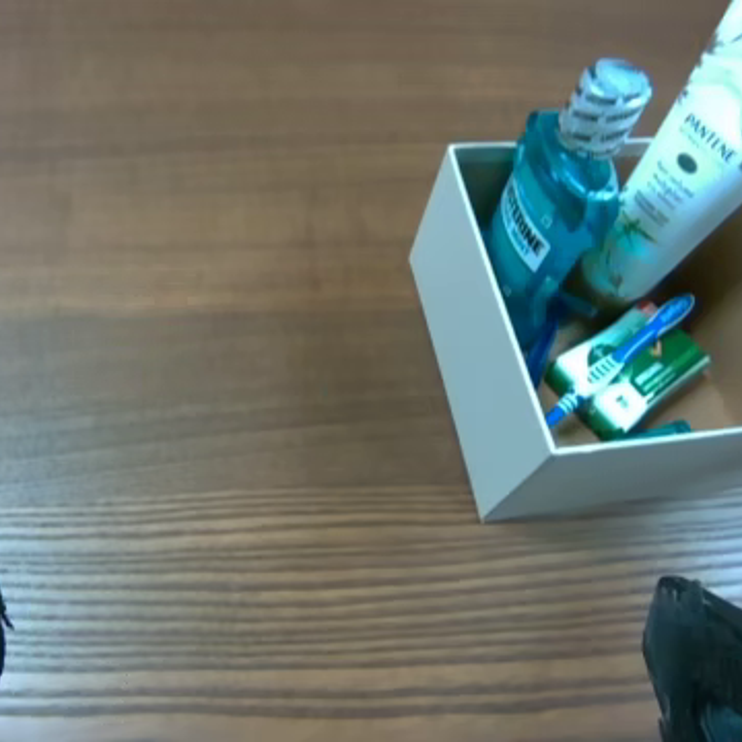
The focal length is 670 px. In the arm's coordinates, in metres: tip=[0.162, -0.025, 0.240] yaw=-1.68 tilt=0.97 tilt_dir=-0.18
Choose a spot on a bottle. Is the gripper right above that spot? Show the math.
Bottle: at (555, 217)
Where the gripper would land: (271, 703)
Error right in the picture ~ 0.127 m
Error up in the picture ~ 0.212 m
Picture right, in the arm's axes = (cos(yaw), sin(yaw)) = (cos(-1.68), sin(-1.68)) = (-0.109, -0.994)
Picture up, in the arm's axes = (-sin(yaw), cos(yaw)) = (0.994, -0.109)
Move = error right * picture right + error up * picture up = 0.127 * (-0.109, -0.994) + 0.212 * (0.994, -0.109) = (0.197, -0.149) m
Goal = tip + move = (0.162, -0.025) + (0.197, -0.149) = (0.359, -0.174) m
Distance to move = sqrt(0.197**2 + (-0.149)**2) = 0.247 m
Lined up (within 0.02 m)? 0.247 >= 0.02, so no
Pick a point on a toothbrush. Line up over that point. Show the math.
Toothbrush: at (679, 308)
Where the gripper would land: (271, 703)
Error right in the picture ~ 0.239 m
Error up in the picture ~ 0.219 m
Picture right, in the arm's axes = (cos(yaw), sin(yaw)) = (cos(-1.68), sin(-1.68)) = (-0.109, -0.994)
Picture up, in the arm's axes = (-sin(yaw), cos(yaw)) = (0.994, -0.109)
Move = error right * picture right + error up * picture up = 0.239 * (-0.109, -0.994) + 0.219 * (0.994, -0.109) = (0.192, -0.261) m
Goal = tip + move = (0.162, -0.025) + (0.192, -0.261) = (0.354, -0.286) m
Distance to move = sqrt(0.192**2 + (-0.261)**2) = 0.324 m
Already lined up (within 0.02 m)? 0.324 >= 0.02, so no
